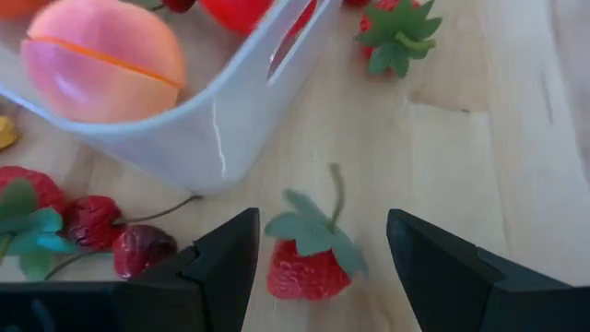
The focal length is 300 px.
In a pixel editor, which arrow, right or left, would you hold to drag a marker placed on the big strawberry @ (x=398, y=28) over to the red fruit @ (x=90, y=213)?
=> left
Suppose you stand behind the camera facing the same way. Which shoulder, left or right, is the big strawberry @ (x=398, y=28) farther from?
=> left
